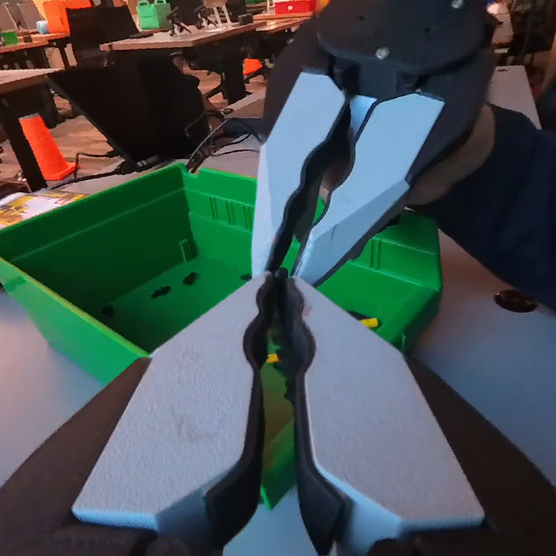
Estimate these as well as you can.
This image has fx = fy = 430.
Q1. Find the depth of the green bin at (104, 251). Tell me briefly.
A1. Looks like 414 mm.

Q2. i need the depth for the spot at (415, 380)
Tell me briefly.
A2. About 87 mm.

Q3. The spot at (371, 75) is how far from the camera? Tell me briefly.
A3. 196 mm from the camera.

